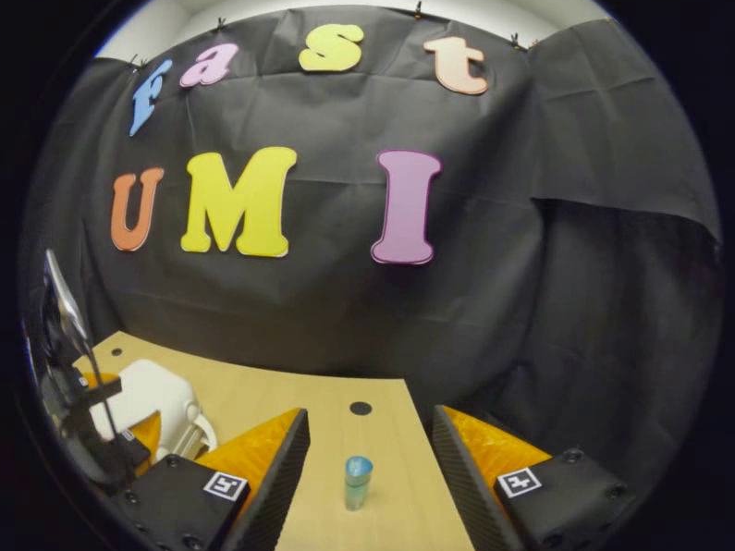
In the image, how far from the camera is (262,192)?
0.769 metres

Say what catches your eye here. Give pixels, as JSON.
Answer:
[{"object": "suitcase", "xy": [153, 401]}]

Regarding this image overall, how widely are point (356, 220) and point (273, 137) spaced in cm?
36.3

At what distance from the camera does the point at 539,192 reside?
810 mm

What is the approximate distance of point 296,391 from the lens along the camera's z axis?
2.546ft

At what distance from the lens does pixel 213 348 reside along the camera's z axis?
85.9cm

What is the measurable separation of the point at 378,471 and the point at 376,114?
997 millimetres

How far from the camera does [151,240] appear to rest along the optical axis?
0.796m

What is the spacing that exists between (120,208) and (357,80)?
893mm

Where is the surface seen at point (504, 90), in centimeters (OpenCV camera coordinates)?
(43.7, -69.8, 73.8)

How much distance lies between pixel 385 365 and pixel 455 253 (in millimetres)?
435

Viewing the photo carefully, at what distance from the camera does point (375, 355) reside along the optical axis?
0.887 meters

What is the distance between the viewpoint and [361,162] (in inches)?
30.19

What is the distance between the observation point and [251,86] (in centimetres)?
70.4

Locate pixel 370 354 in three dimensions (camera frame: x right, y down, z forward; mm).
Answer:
(9, 268, 886)
